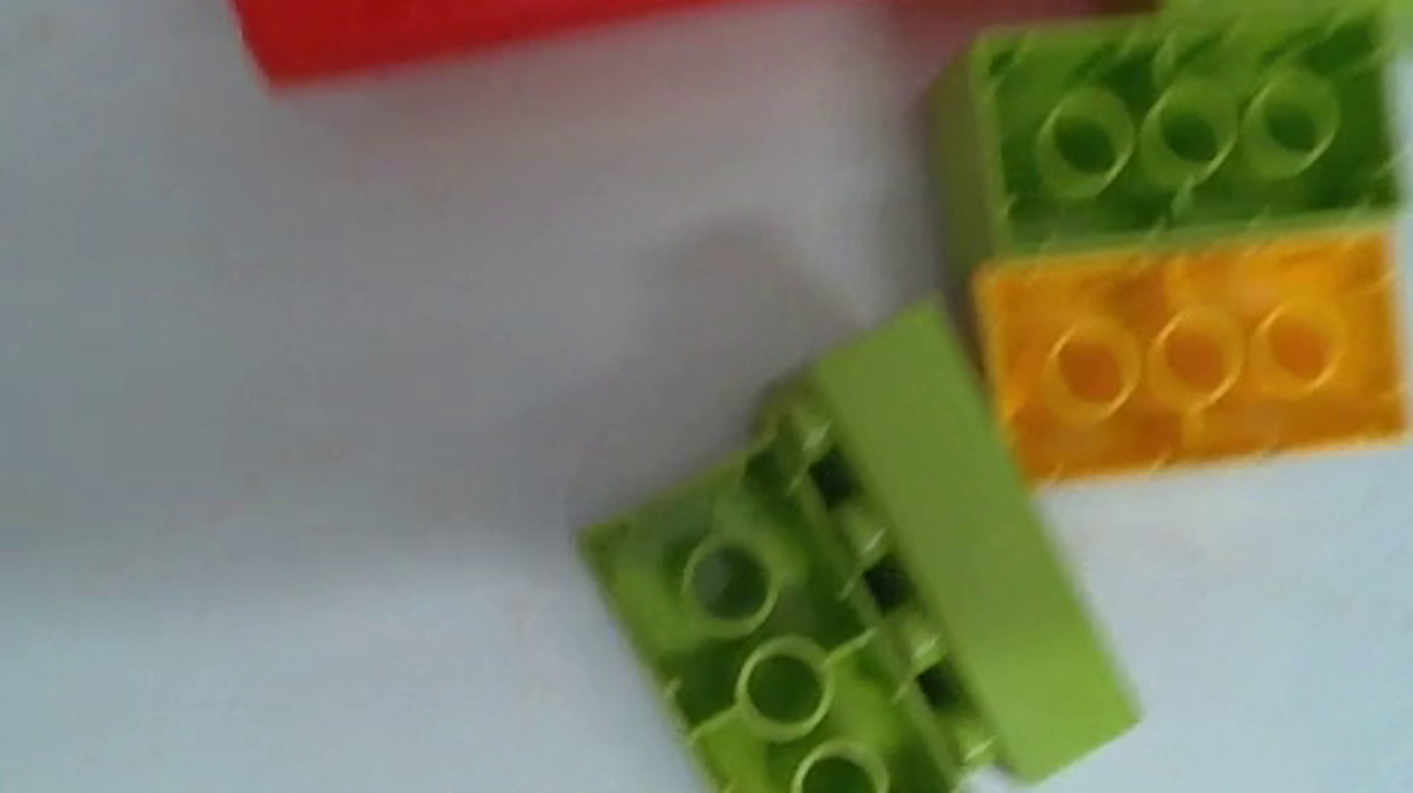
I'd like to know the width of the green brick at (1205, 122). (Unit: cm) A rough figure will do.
Probably around 3 cm.
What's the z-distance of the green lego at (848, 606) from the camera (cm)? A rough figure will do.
About 16 cm.
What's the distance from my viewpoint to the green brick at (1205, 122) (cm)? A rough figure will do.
The green brick at (1205, 122) sits about 17 cm away.
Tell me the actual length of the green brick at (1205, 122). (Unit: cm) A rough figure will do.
About 7 cm.
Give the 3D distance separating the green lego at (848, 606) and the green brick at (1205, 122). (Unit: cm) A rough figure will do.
Around 9 cm, point to point.
